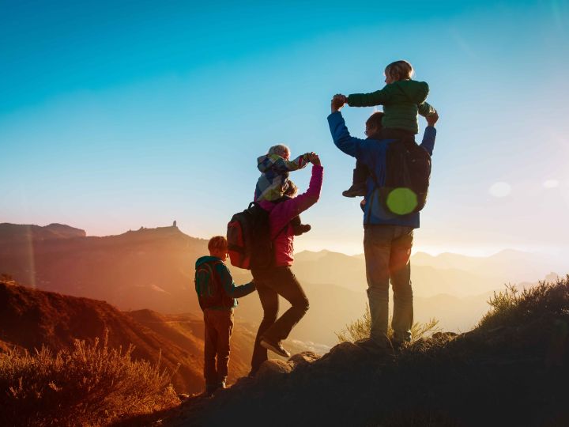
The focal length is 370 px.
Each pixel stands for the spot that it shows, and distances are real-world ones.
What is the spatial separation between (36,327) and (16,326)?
1003 mm

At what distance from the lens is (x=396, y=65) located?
3.60 meters

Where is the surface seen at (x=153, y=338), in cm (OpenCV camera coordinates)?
(-917, 879, 2611)

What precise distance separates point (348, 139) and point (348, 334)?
3764 mm

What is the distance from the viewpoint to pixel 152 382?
14.8 ft

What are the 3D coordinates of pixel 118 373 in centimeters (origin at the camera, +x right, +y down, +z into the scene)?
(-191, 184, 427)

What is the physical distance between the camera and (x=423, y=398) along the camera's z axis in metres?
2.78

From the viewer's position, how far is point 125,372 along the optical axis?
434cm

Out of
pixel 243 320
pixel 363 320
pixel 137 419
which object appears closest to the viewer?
pixel 137 419

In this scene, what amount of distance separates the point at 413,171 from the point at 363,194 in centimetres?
51

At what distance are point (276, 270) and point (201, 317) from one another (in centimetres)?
4553

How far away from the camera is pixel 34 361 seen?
173 inches

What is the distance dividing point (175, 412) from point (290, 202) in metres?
2.44

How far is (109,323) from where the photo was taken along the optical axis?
2353 centimetres

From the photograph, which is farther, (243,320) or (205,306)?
(243,320)

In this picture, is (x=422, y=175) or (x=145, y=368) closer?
(x=422, y=175)

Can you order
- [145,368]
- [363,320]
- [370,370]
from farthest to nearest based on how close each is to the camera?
[363,320]
[145,368]
[370,370]

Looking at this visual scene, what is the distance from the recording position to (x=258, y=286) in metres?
3.82

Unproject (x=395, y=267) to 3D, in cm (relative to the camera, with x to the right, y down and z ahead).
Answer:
(107, 52, 359)

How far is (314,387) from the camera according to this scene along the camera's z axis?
10.4 feet

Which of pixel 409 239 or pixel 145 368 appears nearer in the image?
pixel 409 239

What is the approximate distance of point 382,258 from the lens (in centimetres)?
339

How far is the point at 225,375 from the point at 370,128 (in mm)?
3197
